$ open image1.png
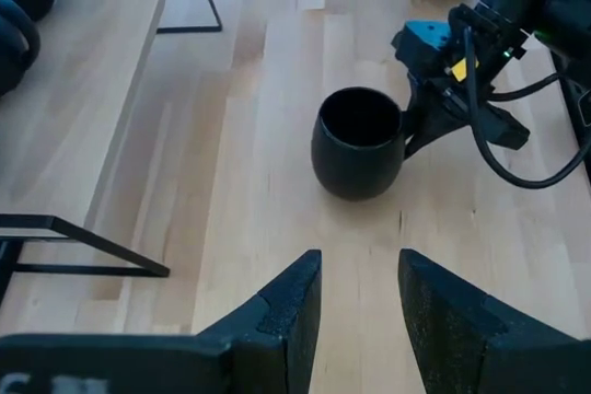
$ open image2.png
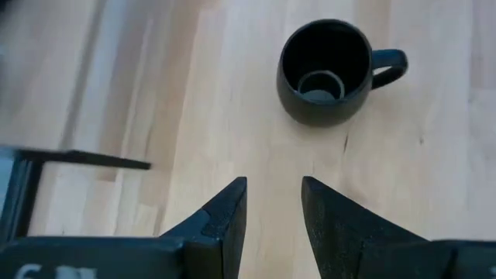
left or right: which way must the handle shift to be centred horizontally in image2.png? left
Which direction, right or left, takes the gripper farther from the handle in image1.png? right
